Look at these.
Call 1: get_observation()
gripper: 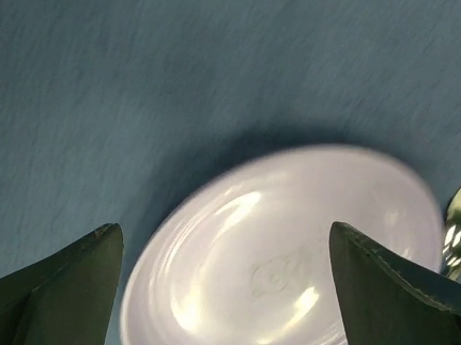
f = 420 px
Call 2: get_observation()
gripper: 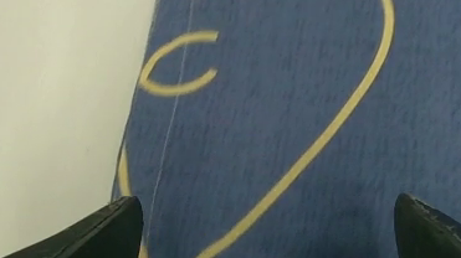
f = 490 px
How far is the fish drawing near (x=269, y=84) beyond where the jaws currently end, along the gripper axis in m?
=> ~0.071 m
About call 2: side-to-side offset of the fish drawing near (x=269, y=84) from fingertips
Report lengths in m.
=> right: 0.001 m
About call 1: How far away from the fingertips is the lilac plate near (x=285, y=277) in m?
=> ~0.132 m
